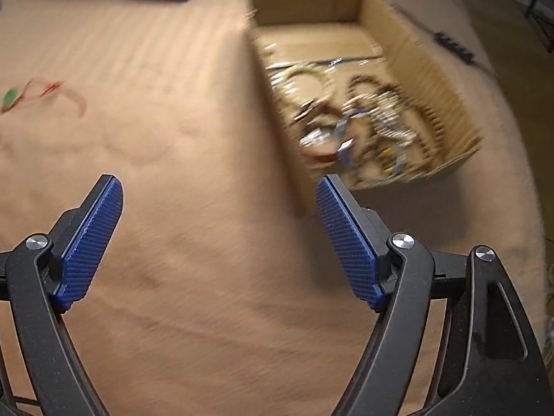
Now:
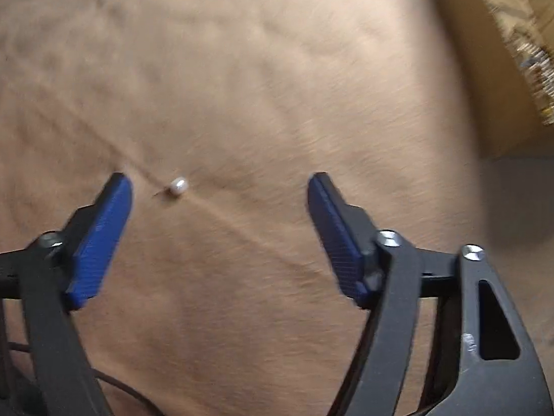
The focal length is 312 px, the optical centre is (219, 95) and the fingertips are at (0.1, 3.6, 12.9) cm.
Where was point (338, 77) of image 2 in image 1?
[160, 179]
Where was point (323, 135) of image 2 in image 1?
[148, 227]
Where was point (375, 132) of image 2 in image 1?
[191, 218]
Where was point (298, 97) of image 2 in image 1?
[129, 201]
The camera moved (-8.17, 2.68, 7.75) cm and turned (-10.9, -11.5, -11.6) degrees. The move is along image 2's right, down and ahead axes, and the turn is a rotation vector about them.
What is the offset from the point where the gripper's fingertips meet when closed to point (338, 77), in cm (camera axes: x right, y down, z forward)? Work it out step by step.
Same point in image 1: (160, 179)
Lens distortion: too large to triangulate
Depth by eye ≈ 18.6 cm
Right of the camera ≈ 7.5 cm
Down from the camera ≈ -1.2 cm
From the fingertips = (right, down, depth) - fingertips = (7.5, -1.2, 18.6) - (0.1, 3.6, 12.9) = (7.4, -4.8, 5.7) cm
If I closed now, would that point be between the fingertips? no
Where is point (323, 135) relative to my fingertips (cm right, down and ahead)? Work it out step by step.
Same point in image 1: (148, 227)
Lens distortion: too large to triangulate
Depth by eye ≈ 16.8 cm
Right of the camera ≈ 5.9 cm
Down from the camera ≈ 2.3 cm
From the fingertips = (right, down, depth) - fingertips = (5.9, 2.3, 16.8) - (0.1, 3.6, 12.9) = (5.8, -1.3, 3.9) cm
If I closed now, would that point be between the fingertips? no
